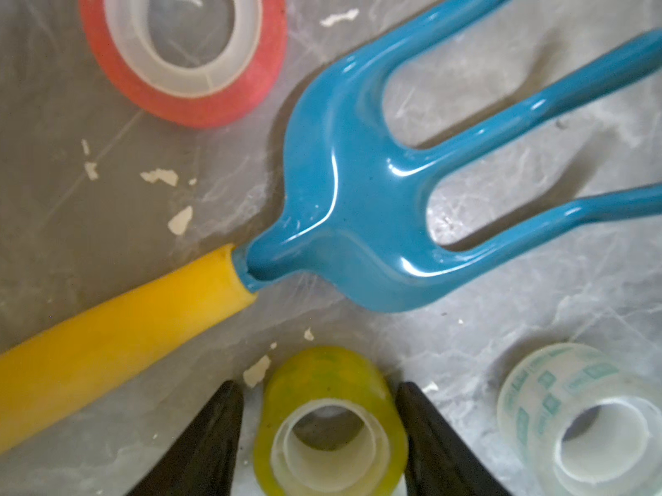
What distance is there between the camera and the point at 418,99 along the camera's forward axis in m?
0.08

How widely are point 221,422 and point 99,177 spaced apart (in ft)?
0.26

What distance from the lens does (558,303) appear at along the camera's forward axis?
0.10 meters

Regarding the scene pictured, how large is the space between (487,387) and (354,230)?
0.251 ft

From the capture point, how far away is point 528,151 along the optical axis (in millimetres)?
90

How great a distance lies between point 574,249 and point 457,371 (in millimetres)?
55

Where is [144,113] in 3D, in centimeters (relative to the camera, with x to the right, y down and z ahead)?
(-5.6, -3.8, 7.9)

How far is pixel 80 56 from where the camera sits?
0.07 meters

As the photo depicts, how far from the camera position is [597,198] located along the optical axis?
85mm

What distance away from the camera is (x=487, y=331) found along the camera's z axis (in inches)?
4.00

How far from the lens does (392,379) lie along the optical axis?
0.335 ft

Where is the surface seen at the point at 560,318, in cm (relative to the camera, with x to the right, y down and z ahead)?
(8.0, 2.3, 10.3)

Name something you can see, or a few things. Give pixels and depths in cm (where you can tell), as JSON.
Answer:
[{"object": "blue rake", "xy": [344, 193], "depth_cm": 7.9}, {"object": "grey table", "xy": [23, 172], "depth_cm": 7.9}, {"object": "yellow-green roll", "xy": [344, 369]}, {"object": "clear roll", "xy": [538, 387]}]

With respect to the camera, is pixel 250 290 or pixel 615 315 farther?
pixel 615 315

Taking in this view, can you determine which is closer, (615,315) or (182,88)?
(182,88)

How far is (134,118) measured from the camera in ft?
0.26

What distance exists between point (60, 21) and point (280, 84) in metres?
0.06

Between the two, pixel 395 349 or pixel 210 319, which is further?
pixel 395 349
